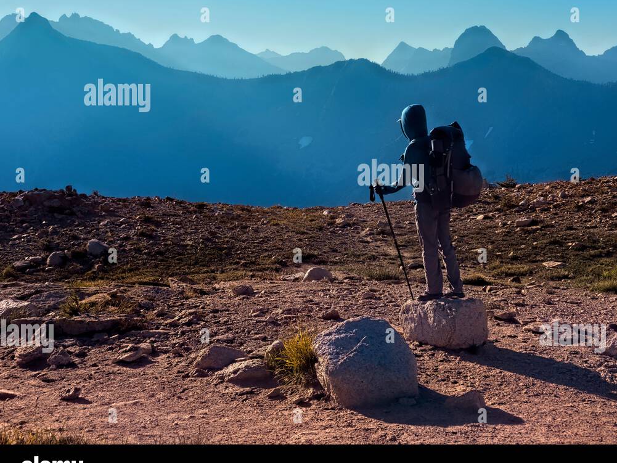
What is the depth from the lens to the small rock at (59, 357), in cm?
742.6
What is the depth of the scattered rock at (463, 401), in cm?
536.7
